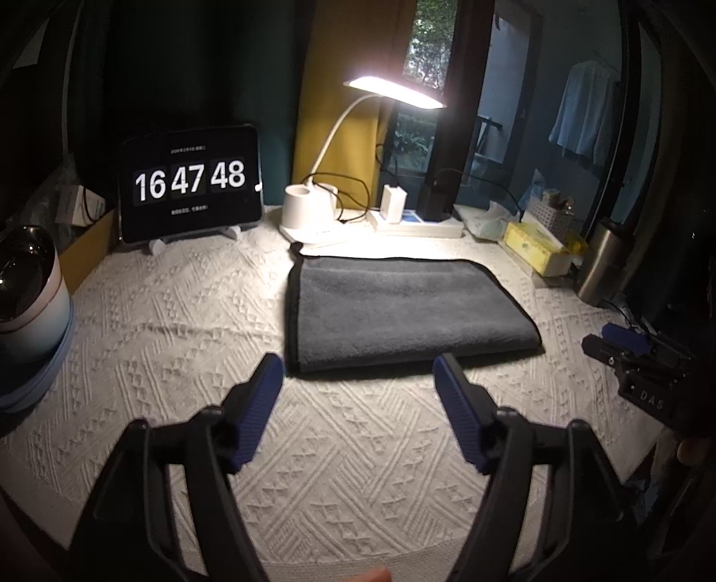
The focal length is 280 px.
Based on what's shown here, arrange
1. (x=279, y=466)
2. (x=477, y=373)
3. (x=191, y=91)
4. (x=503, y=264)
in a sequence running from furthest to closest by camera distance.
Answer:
(x=503, y=264) > (x=191, y=91) > (x=477, y=373) > (x=279, y=466)

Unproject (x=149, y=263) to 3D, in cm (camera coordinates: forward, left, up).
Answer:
(31.5, 30.0, 3.7)

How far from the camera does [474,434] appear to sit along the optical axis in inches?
2.78

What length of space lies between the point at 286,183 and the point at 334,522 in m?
0.518

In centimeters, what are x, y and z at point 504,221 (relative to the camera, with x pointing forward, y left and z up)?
(52.9, -32.4, 14.8)

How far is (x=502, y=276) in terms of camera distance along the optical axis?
435 mm

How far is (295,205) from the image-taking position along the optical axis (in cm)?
41.0

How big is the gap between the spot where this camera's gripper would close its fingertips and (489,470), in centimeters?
8.3

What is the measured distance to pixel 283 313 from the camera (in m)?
0.291

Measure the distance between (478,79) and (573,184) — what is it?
5.565 feet

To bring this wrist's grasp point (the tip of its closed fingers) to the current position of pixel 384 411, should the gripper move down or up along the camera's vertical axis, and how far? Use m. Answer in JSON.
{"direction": "down", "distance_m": 0.069}

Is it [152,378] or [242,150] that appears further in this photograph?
[242,150]

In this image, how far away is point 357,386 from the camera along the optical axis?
0.234 m

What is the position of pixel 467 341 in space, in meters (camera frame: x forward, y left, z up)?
(0.263, -0.114, -0.054)

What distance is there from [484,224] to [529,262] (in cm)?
13.3

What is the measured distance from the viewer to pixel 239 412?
74 mm

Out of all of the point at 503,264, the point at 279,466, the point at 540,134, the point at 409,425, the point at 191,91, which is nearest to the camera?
the point at 279,466

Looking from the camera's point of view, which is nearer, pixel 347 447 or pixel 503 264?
pixel 347 447

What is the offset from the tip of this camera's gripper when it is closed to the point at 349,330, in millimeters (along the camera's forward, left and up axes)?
(138, 7, -5)

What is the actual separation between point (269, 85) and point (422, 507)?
57.3 cm

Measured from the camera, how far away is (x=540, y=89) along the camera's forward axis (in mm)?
1431

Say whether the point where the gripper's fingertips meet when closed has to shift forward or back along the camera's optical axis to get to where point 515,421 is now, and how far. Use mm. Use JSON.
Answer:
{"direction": "back", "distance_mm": 63}

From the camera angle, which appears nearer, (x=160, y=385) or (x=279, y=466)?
(x=279, y=466)

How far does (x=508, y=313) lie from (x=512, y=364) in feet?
0.256

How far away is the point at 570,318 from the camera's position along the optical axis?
355mm

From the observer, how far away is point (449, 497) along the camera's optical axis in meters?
0.155

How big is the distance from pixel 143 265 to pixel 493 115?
2735 millimetres
